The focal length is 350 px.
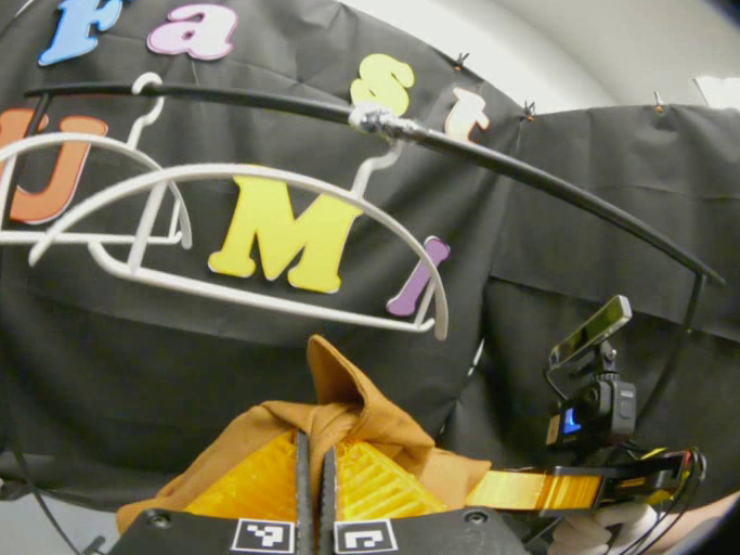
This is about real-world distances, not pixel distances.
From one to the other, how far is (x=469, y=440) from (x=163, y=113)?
128.4 cm

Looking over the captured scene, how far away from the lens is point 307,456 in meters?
0.107

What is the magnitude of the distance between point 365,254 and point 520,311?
495mm

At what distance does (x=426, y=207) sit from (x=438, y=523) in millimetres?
916

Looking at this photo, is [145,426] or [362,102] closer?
[145,426]

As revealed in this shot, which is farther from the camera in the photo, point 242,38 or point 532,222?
point 532,222

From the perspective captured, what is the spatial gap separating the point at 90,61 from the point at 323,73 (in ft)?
1.909

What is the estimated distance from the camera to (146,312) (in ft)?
1.944

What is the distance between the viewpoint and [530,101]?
995 millimetres

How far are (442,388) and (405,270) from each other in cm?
46.8

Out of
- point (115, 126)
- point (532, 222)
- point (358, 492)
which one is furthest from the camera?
point (532, 222)

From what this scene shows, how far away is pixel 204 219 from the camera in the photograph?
0.646m

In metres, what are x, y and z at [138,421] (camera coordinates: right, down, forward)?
(-0.537, 0.397, 0.623)

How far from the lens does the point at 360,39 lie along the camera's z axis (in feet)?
2.419

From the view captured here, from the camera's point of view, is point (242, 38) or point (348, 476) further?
point (242, 38)

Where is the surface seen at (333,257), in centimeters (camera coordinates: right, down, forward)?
(-8.5, -5.3, 79.8)

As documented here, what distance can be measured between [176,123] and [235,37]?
29.8cm

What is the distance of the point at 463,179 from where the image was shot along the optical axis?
0.972 m

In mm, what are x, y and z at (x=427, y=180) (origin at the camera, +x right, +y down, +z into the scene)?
(163, -300, 912)

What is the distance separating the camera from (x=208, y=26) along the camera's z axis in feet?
1.800

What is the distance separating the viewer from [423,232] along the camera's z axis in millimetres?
933

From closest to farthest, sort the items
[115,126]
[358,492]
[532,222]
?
[358,492] → [115,126] → [532,222]

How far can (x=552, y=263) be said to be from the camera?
2.890ft
